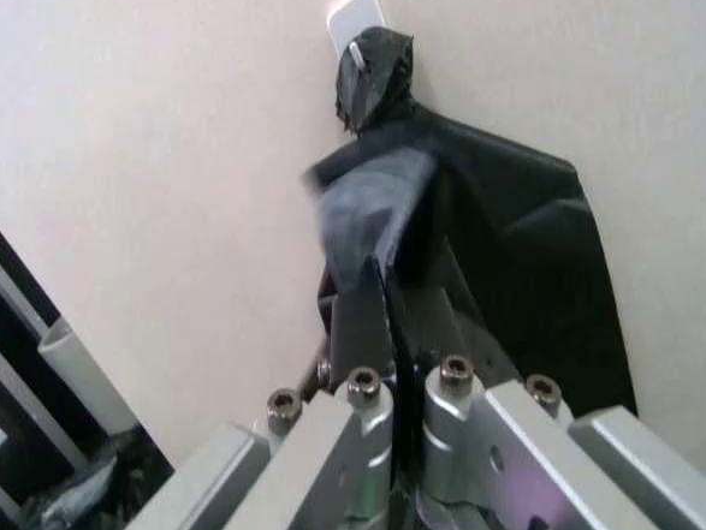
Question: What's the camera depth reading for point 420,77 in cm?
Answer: 38 centimetres

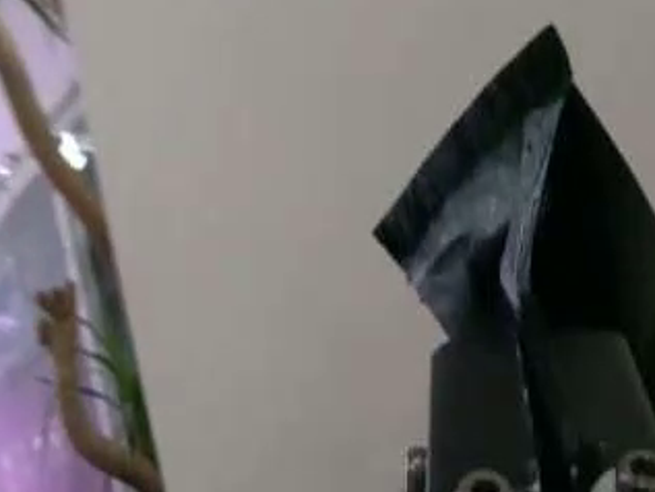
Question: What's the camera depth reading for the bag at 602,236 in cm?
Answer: 13 centimetres

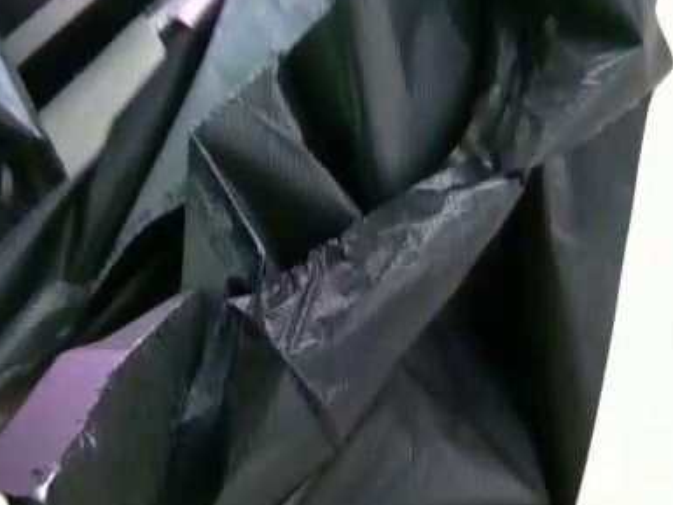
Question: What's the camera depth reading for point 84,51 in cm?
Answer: 91 centimetres

